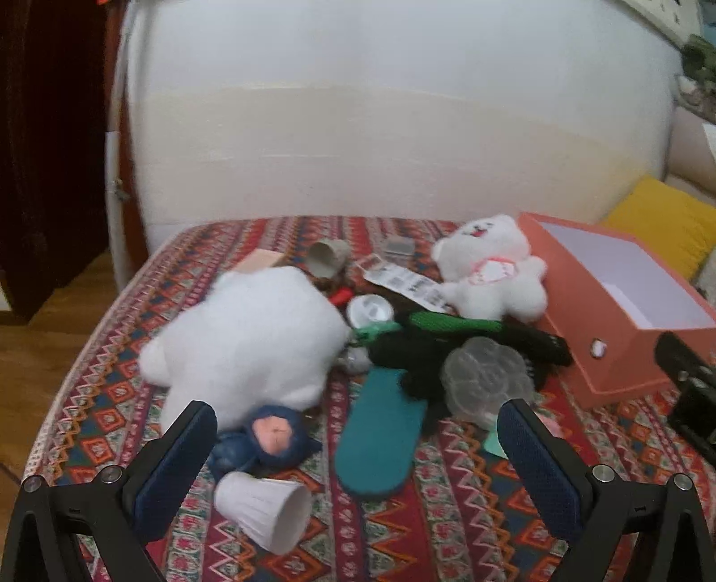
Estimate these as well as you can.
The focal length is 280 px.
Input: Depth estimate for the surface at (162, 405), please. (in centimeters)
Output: 26.1 centimeters
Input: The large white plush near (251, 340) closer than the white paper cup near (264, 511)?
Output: No
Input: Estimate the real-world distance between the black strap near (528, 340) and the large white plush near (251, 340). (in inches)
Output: 11.2 inches
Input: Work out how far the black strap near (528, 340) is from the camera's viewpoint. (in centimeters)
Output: 27.8 centimeters
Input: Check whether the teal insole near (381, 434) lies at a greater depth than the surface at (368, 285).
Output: No
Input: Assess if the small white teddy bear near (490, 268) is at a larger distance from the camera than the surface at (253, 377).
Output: Yes
